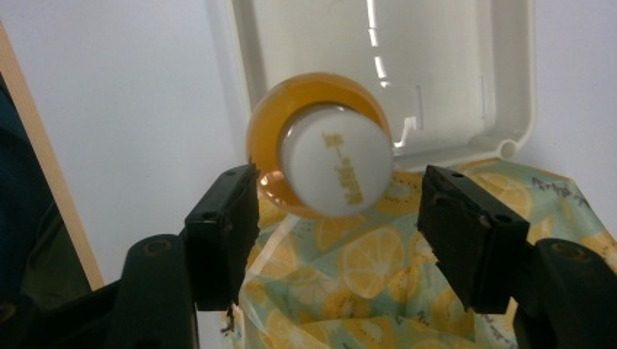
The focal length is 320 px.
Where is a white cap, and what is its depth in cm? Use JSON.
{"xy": [336, 146], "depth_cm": 8.6}
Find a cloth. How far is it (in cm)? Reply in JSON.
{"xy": [345, 304], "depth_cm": 26.8}
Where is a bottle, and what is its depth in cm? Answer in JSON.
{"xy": [317, 134], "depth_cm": 8.6}
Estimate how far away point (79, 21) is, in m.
0.219
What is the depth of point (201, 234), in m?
0.071
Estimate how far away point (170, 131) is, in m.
0.239
